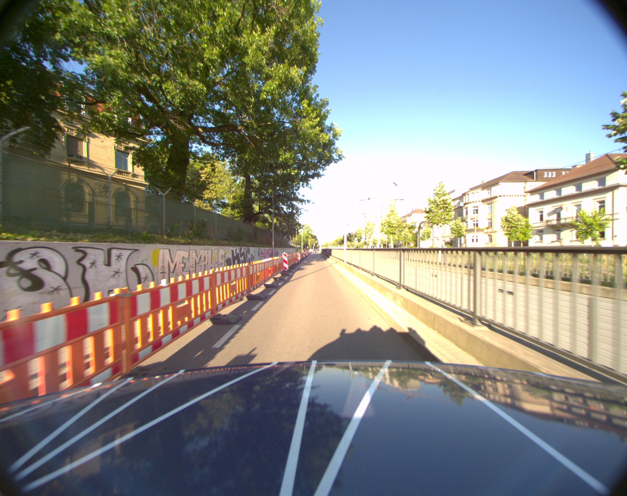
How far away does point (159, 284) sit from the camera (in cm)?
689

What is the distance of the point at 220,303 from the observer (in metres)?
5.10

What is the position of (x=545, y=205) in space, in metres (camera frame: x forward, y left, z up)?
(39.94, -41.93, 8.20)

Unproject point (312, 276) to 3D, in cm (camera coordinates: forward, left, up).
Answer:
(1318, 12, -154)

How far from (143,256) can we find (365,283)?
711 centimetres

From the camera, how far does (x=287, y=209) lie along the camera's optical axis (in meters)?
28.1

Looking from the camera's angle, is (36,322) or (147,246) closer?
(36,322)

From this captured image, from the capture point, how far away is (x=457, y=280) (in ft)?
10.1

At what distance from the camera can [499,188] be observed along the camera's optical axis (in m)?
50.3

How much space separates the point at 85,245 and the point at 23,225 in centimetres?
125

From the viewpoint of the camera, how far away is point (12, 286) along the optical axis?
355 cm

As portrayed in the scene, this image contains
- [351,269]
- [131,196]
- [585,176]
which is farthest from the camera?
[585,176]

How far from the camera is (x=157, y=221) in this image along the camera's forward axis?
9249mm

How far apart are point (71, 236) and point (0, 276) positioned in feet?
10.3

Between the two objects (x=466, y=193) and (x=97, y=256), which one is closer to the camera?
(x=97, y=256)

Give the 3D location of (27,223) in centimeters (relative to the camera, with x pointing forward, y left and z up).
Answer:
(509, 665, 62)

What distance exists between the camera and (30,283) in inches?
149

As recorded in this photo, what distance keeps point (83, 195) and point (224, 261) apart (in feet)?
20.0

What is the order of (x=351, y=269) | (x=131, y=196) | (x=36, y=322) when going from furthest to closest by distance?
(x=351, y=269) → (x=131, y=196) → (x=36, y=322)

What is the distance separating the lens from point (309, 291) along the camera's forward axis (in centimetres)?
869

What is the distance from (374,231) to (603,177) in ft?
109

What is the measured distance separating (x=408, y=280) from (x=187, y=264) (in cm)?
774

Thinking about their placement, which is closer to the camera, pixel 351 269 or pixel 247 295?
pixel 247 295
